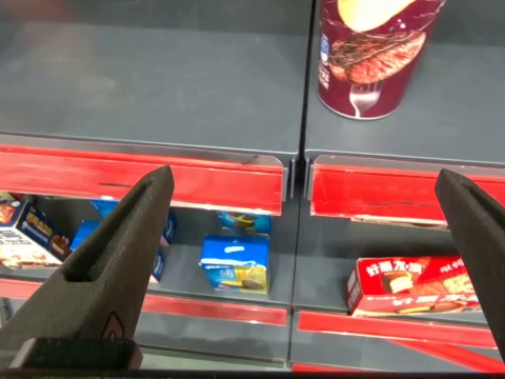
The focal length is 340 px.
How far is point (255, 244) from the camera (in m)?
0.49
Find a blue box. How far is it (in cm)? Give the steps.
Pixel: (237, 262)
Edge pixels: (199, 262), (267, 265)
Span in the image = sqrt((267 - 199)**2 + (265 - 262)**2) = 68 px
Actual span ~ 9.7 cm
Depth = focal length * actual span / span in the image = 340 * 9.7 / 68 = 48.5 cm
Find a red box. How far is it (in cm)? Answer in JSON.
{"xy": [417, 284], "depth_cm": 47.1}
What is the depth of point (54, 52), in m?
0.30
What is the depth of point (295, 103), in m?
0.26
